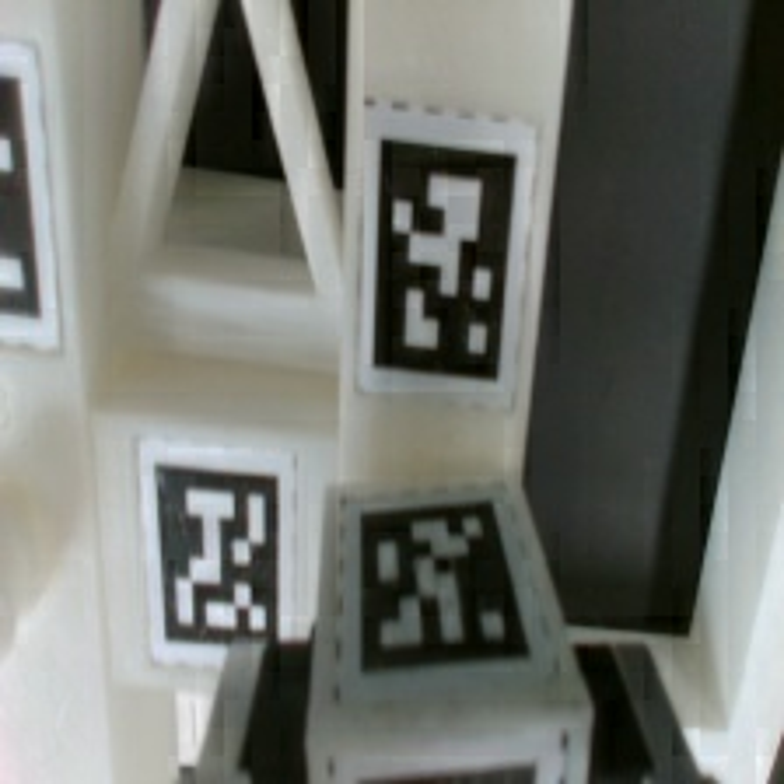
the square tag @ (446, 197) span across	2.8 cm
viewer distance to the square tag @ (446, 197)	9.3 cm
